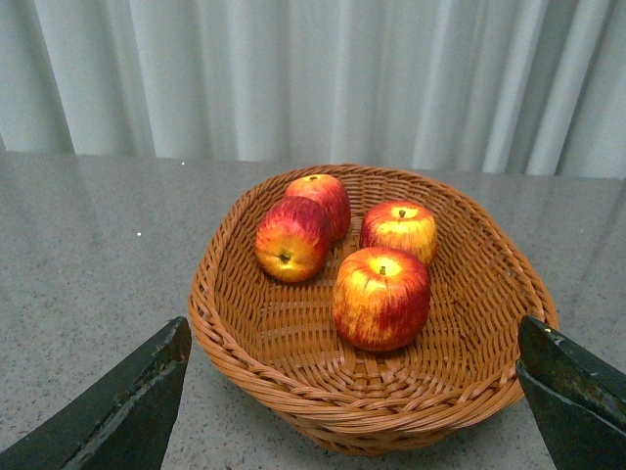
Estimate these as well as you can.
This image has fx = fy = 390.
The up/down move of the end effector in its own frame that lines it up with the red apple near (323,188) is 3 in down.
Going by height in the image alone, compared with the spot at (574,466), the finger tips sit higher.
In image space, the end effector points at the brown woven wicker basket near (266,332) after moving down.
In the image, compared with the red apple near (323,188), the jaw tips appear lower.
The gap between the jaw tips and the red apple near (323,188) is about 11 in.
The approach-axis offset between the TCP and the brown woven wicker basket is 6 in.
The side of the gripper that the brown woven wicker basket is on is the left.
